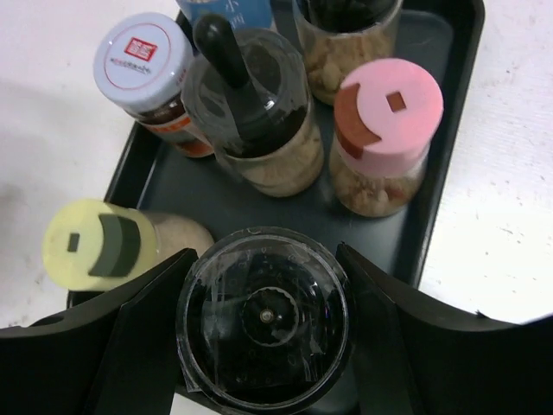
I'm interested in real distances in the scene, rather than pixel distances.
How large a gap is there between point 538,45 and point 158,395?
0.321 m

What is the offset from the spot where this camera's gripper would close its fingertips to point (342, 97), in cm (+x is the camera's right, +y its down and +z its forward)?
(3.4, -7.1, 0.5)

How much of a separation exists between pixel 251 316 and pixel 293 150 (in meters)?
0.110

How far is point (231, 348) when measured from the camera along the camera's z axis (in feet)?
0.328

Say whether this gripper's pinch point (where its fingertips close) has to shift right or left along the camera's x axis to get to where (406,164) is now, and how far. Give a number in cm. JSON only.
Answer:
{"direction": "right", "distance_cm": 6.5}

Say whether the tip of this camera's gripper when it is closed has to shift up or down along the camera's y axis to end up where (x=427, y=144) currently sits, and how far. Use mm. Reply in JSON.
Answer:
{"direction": "up", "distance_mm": 49}

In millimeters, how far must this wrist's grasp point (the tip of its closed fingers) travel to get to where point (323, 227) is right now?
109

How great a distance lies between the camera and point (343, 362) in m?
0.101

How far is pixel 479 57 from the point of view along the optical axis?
0.253 metres

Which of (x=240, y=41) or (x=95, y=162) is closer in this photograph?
(x=240, y=41)

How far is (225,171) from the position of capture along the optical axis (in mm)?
277

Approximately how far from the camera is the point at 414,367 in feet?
0.218

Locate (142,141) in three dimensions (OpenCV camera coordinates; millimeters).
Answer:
(-113, -57, 281)

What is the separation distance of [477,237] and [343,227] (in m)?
0.090

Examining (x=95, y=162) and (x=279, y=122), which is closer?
(x=279, y=122)

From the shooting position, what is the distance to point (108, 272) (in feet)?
0.535

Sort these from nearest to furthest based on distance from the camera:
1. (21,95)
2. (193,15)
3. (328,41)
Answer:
(328,41) < (193,15) < (21,95)

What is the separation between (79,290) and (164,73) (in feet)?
0.410

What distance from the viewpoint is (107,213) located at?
0.552 ft

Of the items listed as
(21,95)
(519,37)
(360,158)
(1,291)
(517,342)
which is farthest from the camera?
(21,95)

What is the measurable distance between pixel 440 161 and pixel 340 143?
0.320ft

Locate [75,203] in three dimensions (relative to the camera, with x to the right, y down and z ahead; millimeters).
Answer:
(-104, -4, 173)

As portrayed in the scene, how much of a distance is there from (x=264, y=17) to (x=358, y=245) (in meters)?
0.174

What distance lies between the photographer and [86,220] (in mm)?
170

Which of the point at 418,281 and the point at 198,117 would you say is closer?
the point at 198,117

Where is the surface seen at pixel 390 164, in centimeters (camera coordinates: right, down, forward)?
(5.2, -2.1, 15.6)

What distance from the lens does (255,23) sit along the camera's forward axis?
23.3 cm
